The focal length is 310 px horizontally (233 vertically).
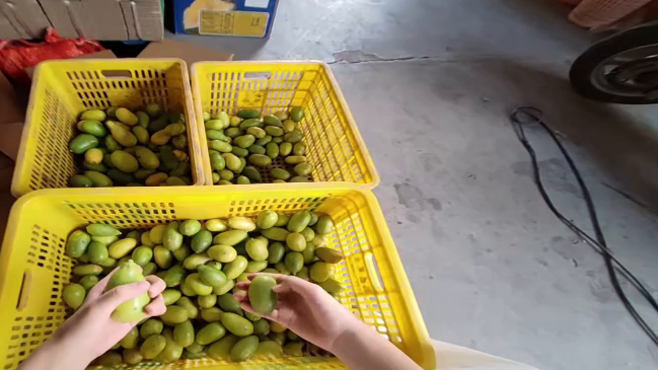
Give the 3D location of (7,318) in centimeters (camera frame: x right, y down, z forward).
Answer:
(-45.3, 25.4, 31.3)

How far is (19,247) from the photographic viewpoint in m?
0.364

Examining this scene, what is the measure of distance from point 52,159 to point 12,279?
1.298ft

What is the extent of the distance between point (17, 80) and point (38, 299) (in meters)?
0.903

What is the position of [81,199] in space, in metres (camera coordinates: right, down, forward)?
(-0.422, 0.025, 0.452)

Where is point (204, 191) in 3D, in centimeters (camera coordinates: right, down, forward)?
(-22.2, 1.3, 54.7)

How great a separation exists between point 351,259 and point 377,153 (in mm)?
559

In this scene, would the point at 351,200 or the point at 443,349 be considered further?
the point at 351,200

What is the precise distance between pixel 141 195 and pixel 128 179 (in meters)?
0.299

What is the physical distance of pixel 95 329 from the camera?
22.3 cm

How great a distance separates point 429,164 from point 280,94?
541 mm

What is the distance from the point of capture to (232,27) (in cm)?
120.2

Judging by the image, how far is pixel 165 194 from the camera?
52.7 centimetres

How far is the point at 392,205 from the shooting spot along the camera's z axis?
99.7 cm

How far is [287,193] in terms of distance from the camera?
23.48 inches

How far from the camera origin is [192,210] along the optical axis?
1.887ft

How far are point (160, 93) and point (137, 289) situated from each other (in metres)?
0.775

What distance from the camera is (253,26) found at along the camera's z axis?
1.226m

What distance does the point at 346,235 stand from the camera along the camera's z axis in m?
0.676
